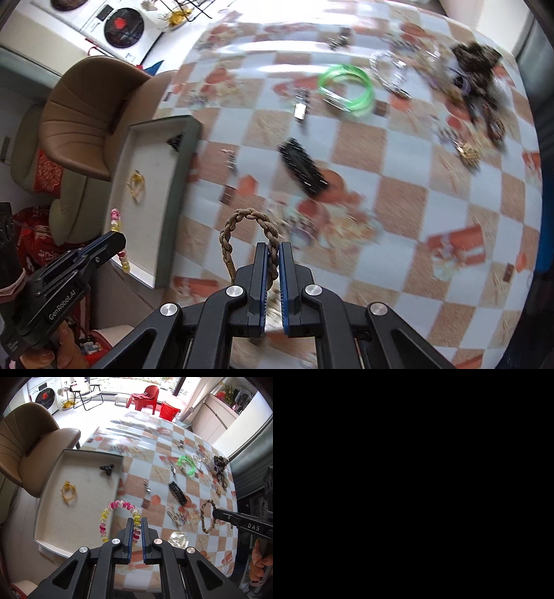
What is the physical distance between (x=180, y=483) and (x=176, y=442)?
0.735 feet

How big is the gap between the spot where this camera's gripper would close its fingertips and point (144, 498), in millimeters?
186

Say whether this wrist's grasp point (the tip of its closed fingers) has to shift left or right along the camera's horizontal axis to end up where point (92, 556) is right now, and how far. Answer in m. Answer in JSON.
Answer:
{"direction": "left", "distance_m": 0.035}

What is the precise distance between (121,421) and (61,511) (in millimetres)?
454

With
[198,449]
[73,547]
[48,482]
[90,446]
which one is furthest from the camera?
[198,449]

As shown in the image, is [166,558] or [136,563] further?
[136,563]

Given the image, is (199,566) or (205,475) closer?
(199,566)

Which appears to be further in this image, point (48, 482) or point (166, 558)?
point (48, 482)

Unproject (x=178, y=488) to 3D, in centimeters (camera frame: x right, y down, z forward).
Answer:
(14.2, -1.9, 34.8)

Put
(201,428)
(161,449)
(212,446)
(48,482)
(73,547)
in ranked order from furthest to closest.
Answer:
1. (201,428)
2. (212,446)
3. (161,449)
4. (48,482)
5. (73,547)

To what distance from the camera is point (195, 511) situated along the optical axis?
338 millimetres

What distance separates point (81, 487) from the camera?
0.906 ft

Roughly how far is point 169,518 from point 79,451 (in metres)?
0.36

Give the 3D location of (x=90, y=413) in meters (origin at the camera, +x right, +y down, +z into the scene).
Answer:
(-0.768, -1.328, 1.227)

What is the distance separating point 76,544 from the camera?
22.3 cm

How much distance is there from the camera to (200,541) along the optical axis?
303 millimetres

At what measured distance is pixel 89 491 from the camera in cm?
27.9

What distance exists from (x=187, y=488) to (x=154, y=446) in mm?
214

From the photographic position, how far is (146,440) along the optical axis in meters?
0.40

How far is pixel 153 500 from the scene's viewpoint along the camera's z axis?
31.8 cm

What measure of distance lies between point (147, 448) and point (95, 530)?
0.34 m

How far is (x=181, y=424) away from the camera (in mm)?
1425

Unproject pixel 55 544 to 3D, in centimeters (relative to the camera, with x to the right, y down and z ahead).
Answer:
(-23.1, 14.3, 20.2)

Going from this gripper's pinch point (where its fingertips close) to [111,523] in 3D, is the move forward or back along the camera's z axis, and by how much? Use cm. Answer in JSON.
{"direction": "forward", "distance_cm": 13.2}

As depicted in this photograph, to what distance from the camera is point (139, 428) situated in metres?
0.42

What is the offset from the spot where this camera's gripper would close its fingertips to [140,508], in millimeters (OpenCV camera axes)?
(8, 8, 170)

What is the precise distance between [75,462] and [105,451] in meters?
0.11
